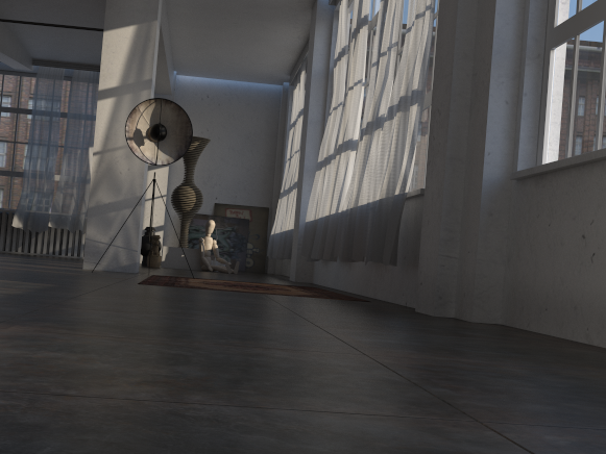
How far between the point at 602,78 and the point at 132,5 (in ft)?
23.3

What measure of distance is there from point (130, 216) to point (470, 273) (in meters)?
5.81

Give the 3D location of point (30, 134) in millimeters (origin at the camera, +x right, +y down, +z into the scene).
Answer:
(-5560, -1883, 18841)

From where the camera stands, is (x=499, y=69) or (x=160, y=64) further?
(x=160, y=64)

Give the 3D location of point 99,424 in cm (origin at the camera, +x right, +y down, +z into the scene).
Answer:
(-29, 29, 133)

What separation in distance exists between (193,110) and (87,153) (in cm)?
237

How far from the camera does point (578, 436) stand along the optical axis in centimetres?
156

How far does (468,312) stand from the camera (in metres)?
5.35

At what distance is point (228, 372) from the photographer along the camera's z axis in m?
2.05

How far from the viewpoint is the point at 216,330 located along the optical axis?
126 inches

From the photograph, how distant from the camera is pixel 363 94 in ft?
33.2

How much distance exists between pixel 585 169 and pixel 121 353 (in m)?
2.77

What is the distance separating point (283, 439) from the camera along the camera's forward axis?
4.33 ft

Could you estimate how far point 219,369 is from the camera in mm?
2098

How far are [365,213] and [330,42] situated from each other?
5399 millimetres

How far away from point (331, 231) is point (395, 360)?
7093 millimetres

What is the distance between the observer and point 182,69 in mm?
18590

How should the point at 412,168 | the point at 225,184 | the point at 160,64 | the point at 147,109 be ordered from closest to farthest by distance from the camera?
the point at 412,168 → the point at 147,109 → the point at 160,64 → the point at 225,184

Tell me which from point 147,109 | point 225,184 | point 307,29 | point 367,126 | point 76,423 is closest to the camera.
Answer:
point 76,423

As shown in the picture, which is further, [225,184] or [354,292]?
[225,184]

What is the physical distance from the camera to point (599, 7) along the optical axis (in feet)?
15.0

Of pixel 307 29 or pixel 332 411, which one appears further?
pixel 307 29

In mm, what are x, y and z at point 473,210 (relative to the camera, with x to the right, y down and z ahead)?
(1000, -95, 5443)
